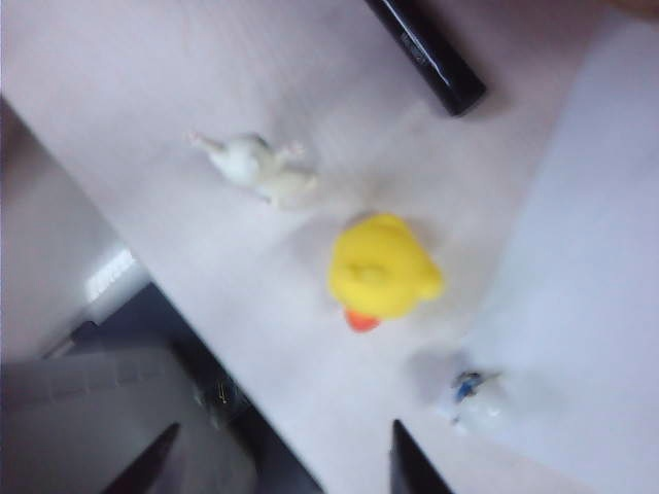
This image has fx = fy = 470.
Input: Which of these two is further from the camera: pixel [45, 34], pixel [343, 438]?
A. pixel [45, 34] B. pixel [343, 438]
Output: A.
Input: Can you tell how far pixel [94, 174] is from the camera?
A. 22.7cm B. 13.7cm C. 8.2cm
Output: A.
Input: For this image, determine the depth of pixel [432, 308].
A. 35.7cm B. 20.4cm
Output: B.
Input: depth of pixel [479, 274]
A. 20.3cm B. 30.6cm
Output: A.
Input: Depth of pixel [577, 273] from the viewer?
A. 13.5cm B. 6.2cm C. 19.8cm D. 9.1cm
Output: C.
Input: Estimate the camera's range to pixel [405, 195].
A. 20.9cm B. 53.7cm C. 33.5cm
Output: A.
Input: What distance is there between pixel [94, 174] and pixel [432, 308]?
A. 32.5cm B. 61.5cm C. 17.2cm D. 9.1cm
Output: C.
